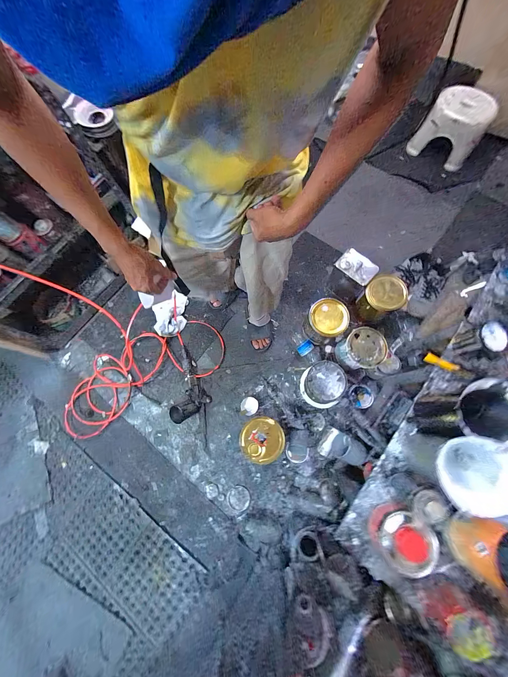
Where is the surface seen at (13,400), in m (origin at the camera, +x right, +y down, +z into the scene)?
(-1.150, 0.295, 1.171)

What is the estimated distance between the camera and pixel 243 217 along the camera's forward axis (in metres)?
0.507

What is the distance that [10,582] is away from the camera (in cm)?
99.7

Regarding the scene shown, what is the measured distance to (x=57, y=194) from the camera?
14.84 inches

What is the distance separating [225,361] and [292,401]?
0.363m

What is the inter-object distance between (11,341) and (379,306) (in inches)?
59.56

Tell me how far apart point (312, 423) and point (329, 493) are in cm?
26.7

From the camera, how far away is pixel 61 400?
1165 millimetres

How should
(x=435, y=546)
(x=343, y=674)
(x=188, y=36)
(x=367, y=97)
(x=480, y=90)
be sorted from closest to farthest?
(x=188, y=36) → (x=367, y=97) → (x=435, y=546) → (x=343, y=674) → (x=480, y=90)

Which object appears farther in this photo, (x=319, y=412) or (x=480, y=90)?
(x=480, y=90)

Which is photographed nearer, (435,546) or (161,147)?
(161,147)

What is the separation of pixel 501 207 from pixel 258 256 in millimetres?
1332

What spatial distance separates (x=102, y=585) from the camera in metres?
0.966

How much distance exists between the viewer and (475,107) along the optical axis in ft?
4.201

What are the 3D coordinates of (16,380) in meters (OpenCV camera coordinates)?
(-1.159, 0.208, 1.196)

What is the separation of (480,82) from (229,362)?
195.6 cm

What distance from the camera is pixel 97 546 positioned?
100.7cm

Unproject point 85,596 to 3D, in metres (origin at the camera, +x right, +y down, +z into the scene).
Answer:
(-0.665, 1.017, 0.965)

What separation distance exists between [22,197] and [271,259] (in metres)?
0.895

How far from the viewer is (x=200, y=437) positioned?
1.099 m

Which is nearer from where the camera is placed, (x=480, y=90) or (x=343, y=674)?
(x=343, y=674)

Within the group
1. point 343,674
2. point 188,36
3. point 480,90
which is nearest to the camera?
point 188,36

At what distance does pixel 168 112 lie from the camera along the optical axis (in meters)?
0.280
